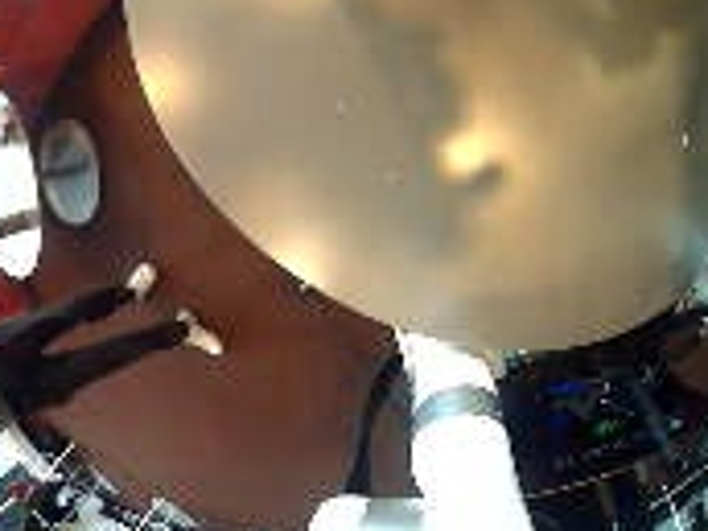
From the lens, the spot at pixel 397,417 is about 52.2 in away.
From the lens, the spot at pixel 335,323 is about 51.0 in away.
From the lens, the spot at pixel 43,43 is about 25.9 in away.
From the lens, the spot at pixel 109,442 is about 86.4 in away.
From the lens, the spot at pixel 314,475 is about 67.8 in away.
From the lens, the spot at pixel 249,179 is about 11.7 in away.
